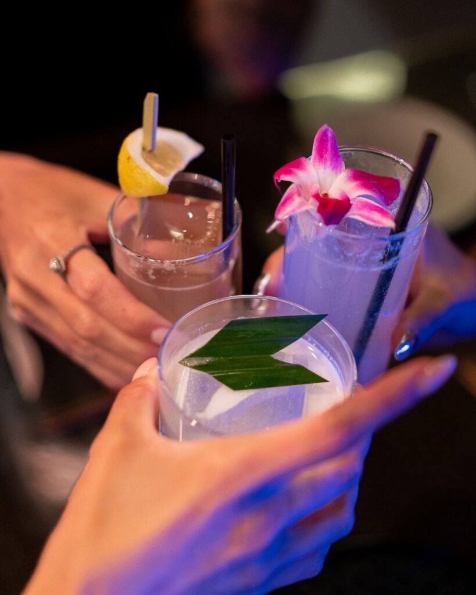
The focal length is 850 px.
In this image, the depth of the cocktail glass @ (356, 264) is roughly three hundred seventy-eight millimetres.
The camera sees the white cloudy drink @ (247, 407) at a depth of three hundred sixty millimetres.
The cocktail garnish @ (254, 353) sits three hundred sixty-one millimetres from the camera.
The distance from the camera to the diamond ring @ (64, 258) is four hundred sixty-three millimetres.
Comparing how far the point at (195, 230) and the black drinking straw @ (394, 248) are from the camera, the nearer is the black drinking straw @ (394, 248).
The lemon wedge lies at roughly four hundred thirty millimetres from the camera.
The point at (177, 152) sits four hundred forty-eight millimetres from the camera.
